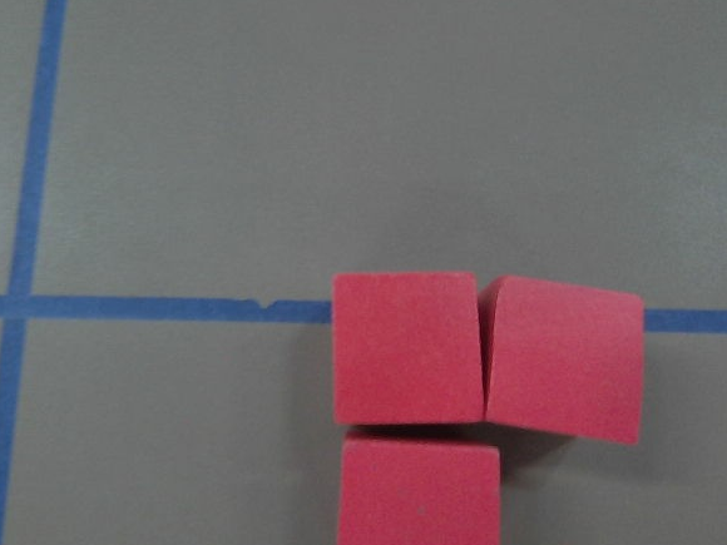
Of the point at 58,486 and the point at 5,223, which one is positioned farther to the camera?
the point at 5,223

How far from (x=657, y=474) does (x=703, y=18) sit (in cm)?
21.3

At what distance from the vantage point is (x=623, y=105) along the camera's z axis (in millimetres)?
268

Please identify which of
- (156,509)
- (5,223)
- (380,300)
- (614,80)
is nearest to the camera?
(380,300)

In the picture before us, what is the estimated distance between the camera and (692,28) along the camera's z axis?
277 mm

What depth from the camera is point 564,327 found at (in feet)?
0.65

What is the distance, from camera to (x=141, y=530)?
227mm

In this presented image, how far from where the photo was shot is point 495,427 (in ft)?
0.78

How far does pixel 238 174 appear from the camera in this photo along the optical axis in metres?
0.26

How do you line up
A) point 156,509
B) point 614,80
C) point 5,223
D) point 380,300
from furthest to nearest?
1. point 614,80
2. point 5,223
3. point 156,509
4. point 380,300

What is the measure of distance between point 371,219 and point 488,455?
0.365ft

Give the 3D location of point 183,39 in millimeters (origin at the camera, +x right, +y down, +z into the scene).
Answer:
(-84, -109, 269)

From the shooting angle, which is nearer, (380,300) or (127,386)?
(380,300)

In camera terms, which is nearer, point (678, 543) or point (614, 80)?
point (678, 543)

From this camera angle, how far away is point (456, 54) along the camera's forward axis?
0.889ft

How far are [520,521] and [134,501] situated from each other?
6.00 inches

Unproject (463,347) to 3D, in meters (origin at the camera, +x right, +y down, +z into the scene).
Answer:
(0.034, 0.025, 0.198)

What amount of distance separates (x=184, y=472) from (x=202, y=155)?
0.14 m

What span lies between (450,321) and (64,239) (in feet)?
0.55

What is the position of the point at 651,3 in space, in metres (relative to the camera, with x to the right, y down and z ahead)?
(0.139, -0.130, 0.279)

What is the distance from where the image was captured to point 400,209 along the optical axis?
0.26m

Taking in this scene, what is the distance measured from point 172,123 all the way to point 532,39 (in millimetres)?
171

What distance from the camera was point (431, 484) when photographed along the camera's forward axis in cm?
18.8
